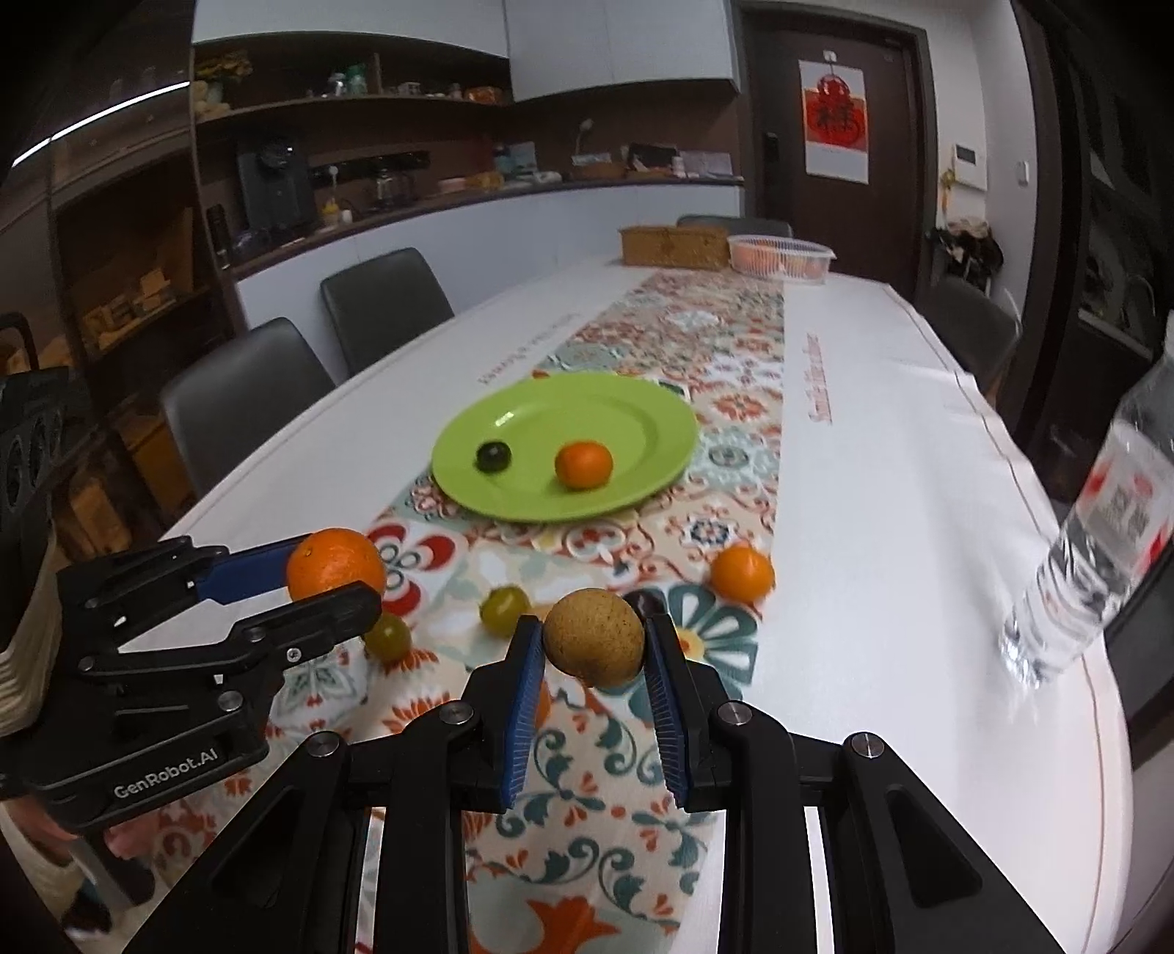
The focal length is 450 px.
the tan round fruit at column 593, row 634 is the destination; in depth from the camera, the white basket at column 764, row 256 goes closer
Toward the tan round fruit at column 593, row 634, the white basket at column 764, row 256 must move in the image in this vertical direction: down.
